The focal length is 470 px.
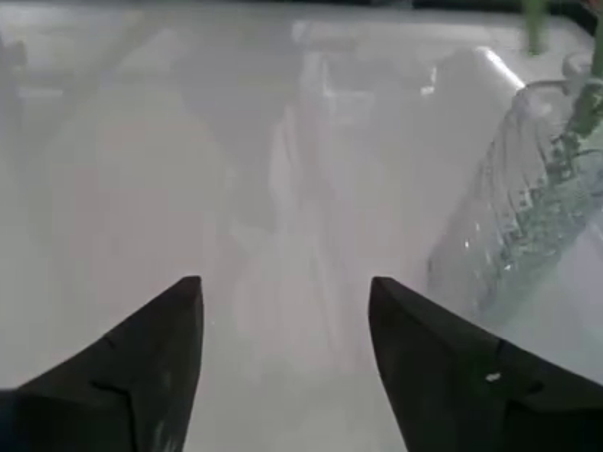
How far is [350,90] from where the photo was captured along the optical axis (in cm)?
42.9

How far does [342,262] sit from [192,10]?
1.208 feet

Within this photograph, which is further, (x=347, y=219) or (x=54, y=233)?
(x=347, y=219)

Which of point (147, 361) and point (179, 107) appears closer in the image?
point (147, 361)

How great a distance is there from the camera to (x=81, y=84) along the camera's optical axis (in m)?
0.380

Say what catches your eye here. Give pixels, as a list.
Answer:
- glass vase (542, 190)

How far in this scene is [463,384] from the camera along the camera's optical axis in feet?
0.234

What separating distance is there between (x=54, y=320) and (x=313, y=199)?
178mm

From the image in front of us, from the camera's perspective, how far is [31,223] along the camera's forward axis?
0.885 feet

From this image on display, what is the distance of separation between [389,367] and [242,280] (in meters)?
0.179

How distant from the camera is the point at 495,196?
228 millimetres

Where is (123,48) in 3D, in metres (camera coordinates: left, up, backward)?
(0.171, 0.171, -0.428)

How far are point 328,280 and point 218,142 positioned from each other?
14.3 centimetres

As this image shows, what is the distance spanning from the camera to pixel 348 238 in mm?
303

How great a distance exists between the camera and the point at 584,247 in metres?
0.328

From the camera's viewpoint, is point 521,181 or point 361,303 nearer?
point 521,181

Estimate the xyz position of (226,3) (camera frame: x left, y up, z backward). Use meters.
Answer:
(0.087, 0.257, -0.527)

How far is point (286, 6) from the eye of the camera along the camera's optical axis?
1.772 feet
